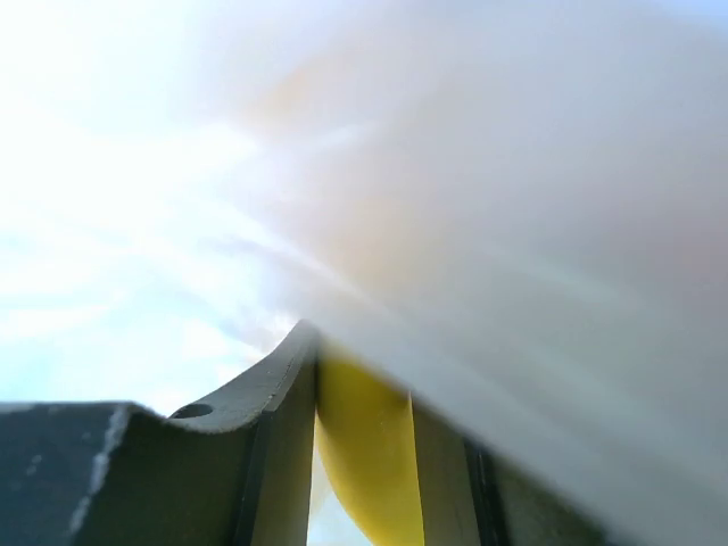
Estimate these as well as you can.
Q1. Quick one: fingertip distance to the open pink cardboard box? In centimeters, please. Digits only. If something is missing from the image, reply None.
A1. None

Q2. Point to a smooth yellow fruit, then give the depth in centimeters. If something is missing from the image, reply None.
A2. (364, 455), 12.1 cm

